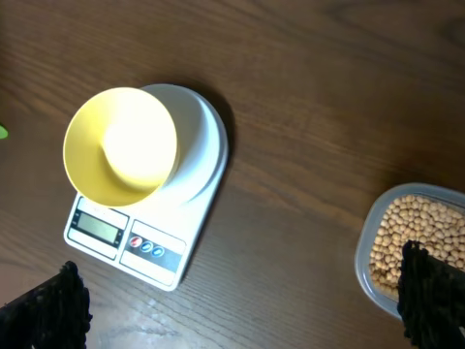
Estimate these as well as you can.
Q1. How deep is the white scale at pixel x=139, y=237 relative to the fingertips, in the gripper's pointing direction? Use cm. Answer in a sentence.
A1. Only counting the approach direction, the white scale at pixel x=139, y=237 is forward of the fingertip plane by 22.1 cm.

Q2. How far are the gripper fingertips from the pale yellow bowl at pixel x=120, y=143? Use cm. Answer in a sentence.
A2. The distance separating the pale yellow bowl at pixel x=120, y=143 from the fingertips is 29.0 cm.

Q3. How far to the left or right of where the gripper is pointing is the white scale at pixel x=139, y=237? Use cm. Answer in a sentence.
A3. The TCP must translate sideways to align with the white scale at pixel x=139, y=237, by 10.6 cm to the left.

